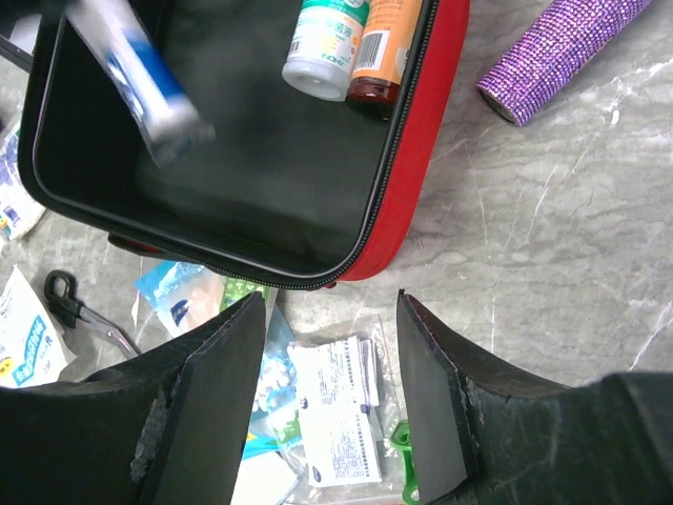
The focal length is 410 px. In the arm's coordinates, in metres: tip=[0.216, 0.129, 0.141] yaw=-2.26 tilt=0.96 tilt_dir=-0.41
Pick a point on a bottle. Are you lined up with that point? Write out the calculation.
Bottle: at (330, 25)
Going straight down, the gripper lands at: (411, 285)
Error right in the picture: about -0.035 m
Error up in the picture: about 0.154 m
Picture right, in the arm's axes = (cos(yaw), sin(yaw)) = (cos(-2.26), sin(-2.26)) = (-0.636, -0.772)
Picture up, in the arm's axes = (-sin(yaw), cos(yaw)) = (0.772, -0.636)
Move = error right * picture right + error up * picture up = -0.035 * (-0.636, -0.772) + 0.154 * (0.772, -0.636) = (0.141, -0.071) m
New position = tip + move = (0.216, 0.129) + (0.141, -0.071) = (0.357, 0.058) m
Distance to move = sqrt(0.141^2 + (-0.071)^2) = 0.158 m
Lined up (within 0.02 m)? 0.158 >= 0.02, so no
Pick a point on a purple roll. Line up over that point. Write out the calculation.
Purple roll: at (573, 28)
Going straight down, the gripper lands at: (411, 285)
Error right in the picture: about 0.093 m
Error up in the picture: about 0.137 m
Picture right, in the arm's axes = (cos(yaw), sin(yaw)) = (cos(-2.26), sin(-2.26)) = (-0.636, -0.772)
Picture up, in the arm's axes = (-sin(yaw), cos(yaw)) = (0.772, -0.636)
Move = error right * picture right + error up * picture up = 0.093 * (-0.636, -0.772) + 0.137 * (0.772, -0.636) = (0.047, -0.159) m
New position = tip + move = (0.216, 0.129) + (0.047, -0.159) = (0.263, -0.030) m
Distance to move = sqrt(0.047^2 + (-0.159)^2) = 0.166 m
Lined up already (within 0.02 m)? 0.166 >= 0.02, so no
